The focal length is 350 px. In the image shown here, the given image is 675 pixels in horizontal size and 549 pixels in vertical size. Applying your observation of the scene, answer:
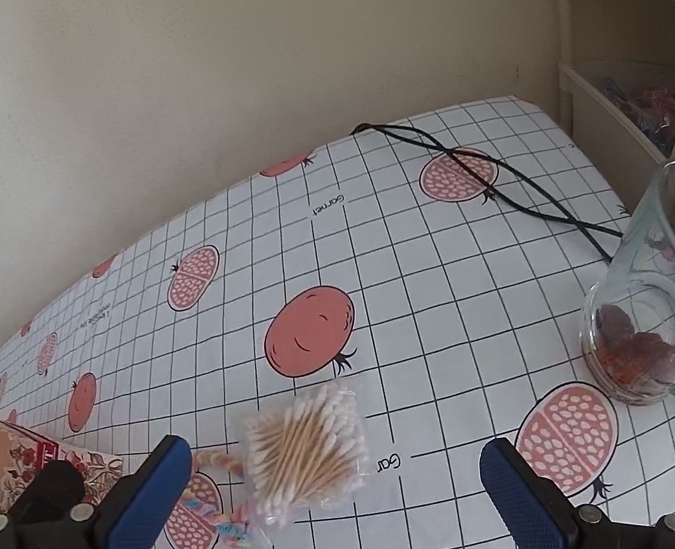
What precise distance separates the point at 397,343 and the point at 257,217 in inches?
7.47

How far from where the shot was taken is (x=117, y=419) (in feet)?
0.860

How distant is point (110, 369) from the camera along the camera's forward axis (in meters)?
0.300

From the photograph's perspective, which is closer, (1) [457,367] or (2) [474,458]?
(2) [474,458]

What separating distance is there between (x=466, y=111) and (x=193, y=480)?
414mm

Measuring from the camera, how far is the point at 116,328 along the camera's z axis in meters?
0.327

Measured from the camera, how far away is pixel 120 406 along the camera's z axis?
26.8 cm

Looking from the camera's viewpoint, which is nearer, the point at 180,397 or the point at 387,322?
the point at 387,322

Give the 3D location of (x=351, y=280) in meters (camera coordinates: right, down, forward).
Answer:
(0.010, 0.004, 0.251)

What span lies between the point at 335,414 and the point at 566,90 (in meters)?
0.468

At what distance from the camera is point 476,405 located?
0.177 m

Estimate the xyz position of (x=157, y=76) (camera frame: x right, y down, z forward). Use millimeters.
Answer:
(-192, -227, 298)

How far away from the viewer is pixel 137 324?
0.316m

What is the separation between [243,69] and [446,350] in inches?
13.40

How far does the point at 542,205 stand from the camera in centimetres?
23.1

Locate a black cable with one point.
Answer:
(485, 175)

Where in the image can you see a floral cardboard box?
(21, 459)

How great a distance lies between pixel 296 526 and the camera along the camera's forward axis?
0.169 m

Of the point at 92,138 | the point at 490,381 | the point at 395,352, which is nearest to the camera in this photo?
the point at 490,381
